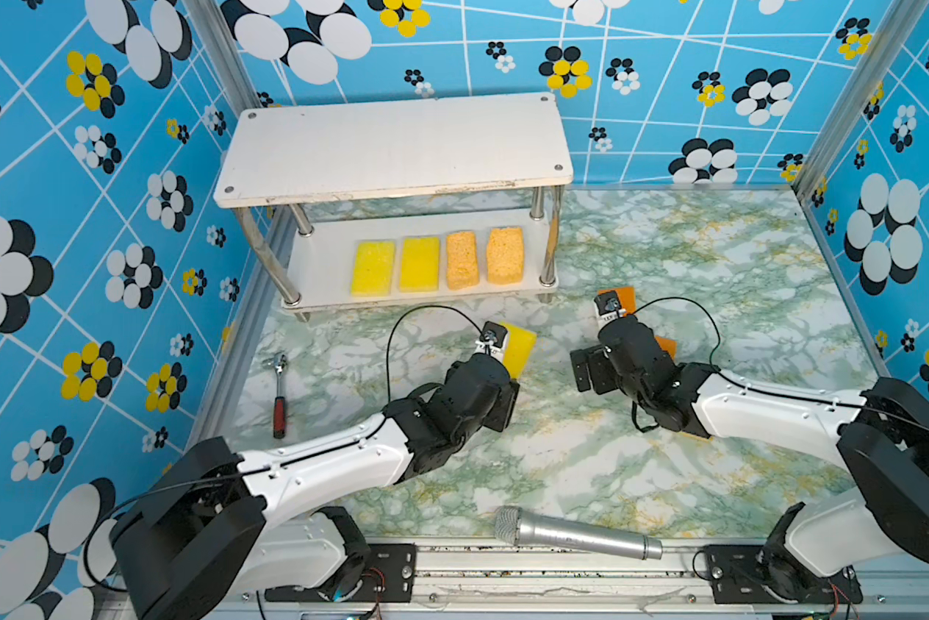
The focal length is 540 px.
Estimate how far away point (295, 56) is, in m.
1.013
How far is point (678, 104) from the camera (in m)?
1.112
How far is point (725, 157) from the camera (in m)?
1.209
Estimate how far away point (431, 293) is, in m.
0.980
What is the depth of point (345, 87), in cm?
107.1
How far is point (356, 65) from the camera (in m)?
1.042
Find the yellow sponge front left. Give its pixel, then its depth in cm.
(419, 255), 101.7 cm
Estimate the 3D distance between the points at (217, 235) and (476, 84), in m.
0.569
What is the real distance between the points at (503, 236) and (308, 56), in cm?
49.7
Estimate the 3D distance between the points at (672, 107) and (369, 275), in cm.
69.4
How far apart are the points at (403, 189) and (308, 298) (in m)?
0.358
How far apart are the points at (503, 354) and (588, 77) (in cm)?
59.1
